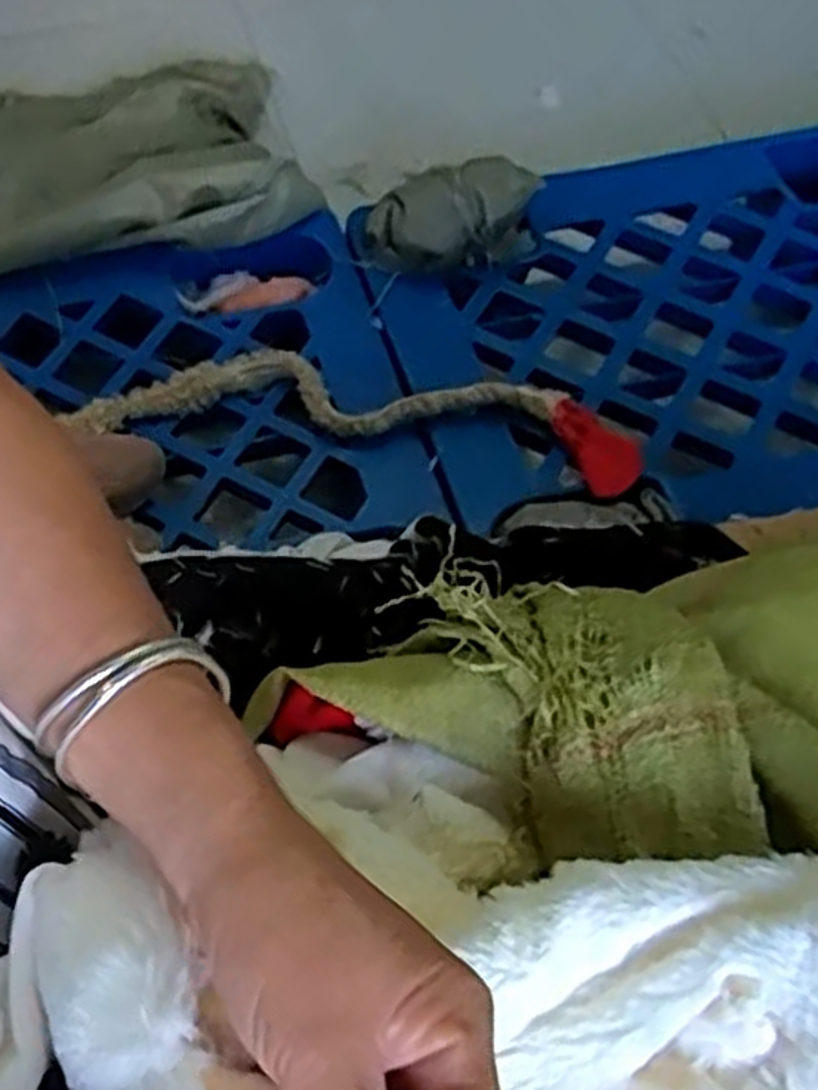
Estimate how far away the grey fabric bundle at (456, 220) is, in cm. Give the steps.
Endpoints: (349, 225), (532, 200)
Actual size ≈ 20.3 cm
Size in the image = √((532 − 349)² + (225 − 200)²) = 185 px
Focal length ≈ 1030 px
Depth = focal length × actual size ÷ size in the image = 1030 × 20.3 ÷ 185 = 113.0 cm
